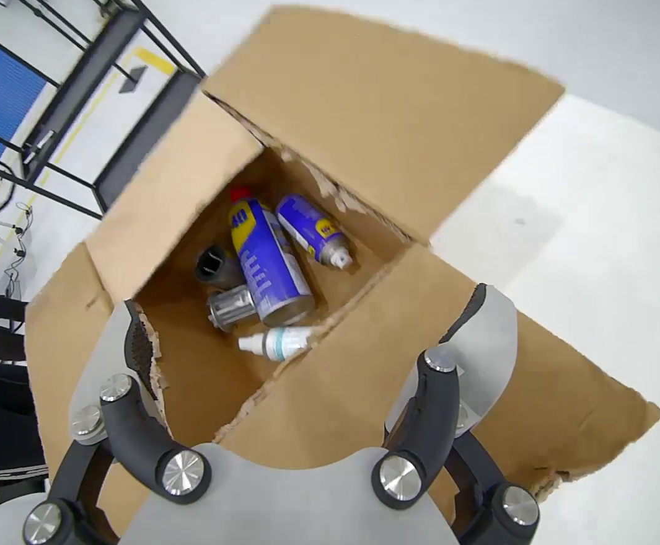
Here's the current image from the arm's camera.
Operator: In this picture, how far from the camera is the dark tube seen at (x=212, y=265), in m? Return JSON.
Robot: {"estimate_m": 0.37}
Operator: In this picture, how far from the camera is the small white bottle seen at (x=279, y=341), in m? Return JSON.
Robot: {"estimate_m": 0.32}
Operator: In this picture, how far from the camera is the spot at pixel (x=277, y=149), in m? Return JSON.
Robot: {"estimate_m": 0.26}
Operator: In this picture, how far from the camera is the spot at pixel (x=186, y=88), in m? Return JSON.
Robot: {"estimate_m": 1.35}
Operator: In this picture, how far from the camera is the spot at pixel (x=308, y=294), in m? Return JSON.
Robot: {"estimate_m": 0.33}
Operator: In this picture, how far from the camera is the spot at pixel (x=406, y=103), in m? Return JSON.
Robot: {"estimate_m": 0.21}
